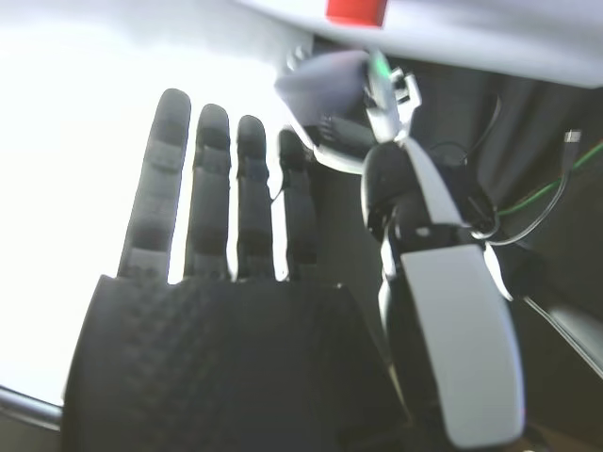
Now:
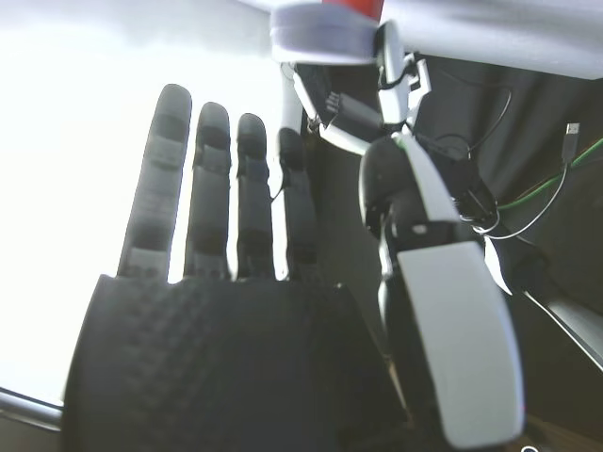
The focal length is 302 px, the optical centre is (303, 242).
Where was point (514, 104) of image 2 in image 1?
[514, 111]
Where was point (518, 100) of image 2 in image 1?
[518, 107]
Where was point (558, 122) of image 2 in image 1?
[556, 129]
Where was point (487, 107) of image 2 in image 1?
[487, 114]
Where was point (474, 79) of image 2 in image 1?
[474, 86]
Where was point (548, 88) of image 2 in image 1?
[548, 95]
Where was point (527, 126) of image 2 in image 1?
[526, 133]
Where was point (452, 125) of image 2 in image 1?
[452, 131]
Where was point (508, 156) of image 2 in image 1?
[507, 162]
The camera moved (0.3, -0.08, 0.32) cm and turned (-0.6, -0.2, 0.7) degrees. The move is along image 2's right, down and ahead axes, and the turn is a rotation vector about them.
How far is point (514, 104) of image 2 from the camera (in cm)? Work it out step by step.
Match in image 1: (514, 111)
Lens distortion: too large to triangulate
Depth ≈ 72.2 cm
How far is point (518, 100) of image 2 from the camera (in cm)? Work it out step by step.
Match in image 1: (518, 107)
Lens distortion: too large to triangulate
Depth ≈ 71.5 cm
